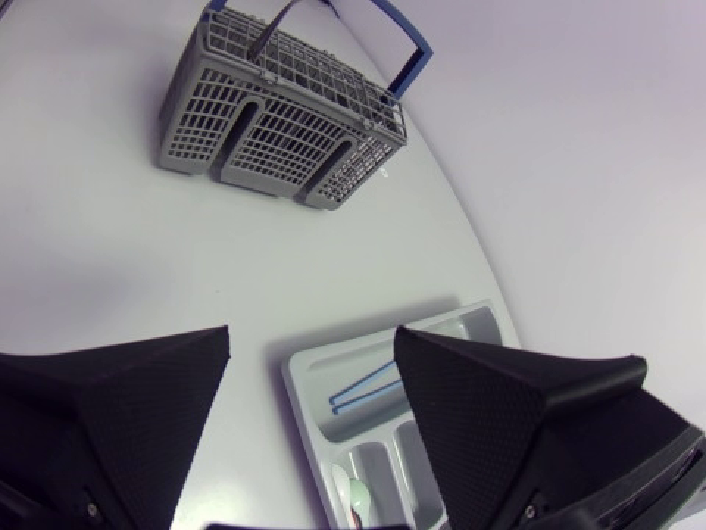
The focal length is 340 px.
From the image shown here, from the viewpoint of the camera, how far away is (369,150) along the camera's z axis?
0.326 m

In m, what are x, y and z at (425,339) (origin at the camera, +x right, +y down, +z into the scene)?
(0.020, 0.021, 0.090)

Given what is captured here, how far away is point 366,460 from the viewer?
0.898ft

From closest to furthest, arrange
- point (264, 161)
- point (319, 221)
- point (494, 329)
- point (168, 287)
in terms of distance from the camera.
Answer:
point (168, 287)
point (264, 161)
point (319, 221)
point (494, 329)

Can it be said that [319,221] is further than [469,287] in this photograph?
No

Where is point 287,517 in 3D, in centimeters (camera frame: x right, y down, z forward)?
(-4.7, 21.0, 21.5)

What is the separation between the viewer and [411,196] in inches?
22.72

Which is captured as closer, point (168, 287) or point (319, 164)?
point (168, 287)

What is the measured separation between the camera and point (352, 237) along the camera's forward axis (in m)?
0.417

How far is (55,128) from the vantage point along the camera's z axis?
0.197 meters

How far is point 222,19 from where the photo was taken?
0.216m

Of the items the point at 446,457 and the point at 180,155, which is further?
the point at 180,155

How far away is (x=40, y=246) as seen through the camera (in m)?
0.167

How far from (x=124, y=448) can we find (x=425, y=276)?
1.563ft

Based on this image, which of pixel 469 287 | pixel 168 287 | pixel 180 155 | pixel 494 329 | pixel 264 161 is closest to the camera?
pixel 168 287

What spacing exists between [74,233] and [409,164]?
577mm

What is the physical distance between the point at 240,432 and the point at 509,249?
2.137 ft

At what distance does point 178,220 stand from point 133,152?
8.6 cm

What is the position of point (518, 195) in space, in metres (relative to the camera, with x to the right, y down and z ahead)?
(0.364, -0.146, 0.655)

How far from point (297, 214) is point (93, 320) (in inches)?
9.57

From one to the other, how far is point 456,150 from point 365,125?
51.7 cm

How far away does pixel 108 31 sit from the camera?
269 mm

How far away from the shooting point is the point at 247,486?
0.685 ft
